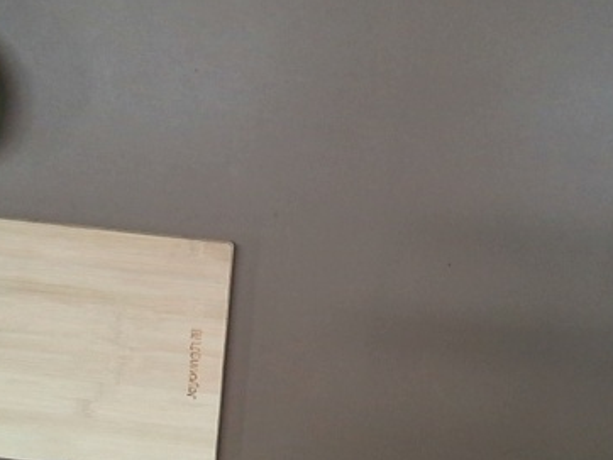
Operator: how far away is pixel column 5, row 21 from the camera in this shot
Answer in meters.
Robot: 0.590
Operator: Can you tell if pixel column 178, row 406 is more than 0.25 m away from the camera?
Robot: Yes.
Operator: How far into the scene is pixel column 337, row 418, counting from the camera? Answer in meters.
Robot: 0.631
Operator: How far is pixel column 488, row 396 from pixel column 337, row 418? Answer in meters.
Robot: 0.147
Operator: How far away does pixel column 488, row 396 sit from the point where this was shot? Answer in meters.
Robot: 0.625
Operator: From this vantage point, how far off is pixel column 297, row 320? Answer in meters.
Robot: 0.619
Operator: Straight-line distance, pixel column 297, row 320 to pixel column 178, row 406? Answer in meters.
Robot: 0.141
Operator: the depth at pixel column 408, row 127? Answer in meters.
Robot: 0.594
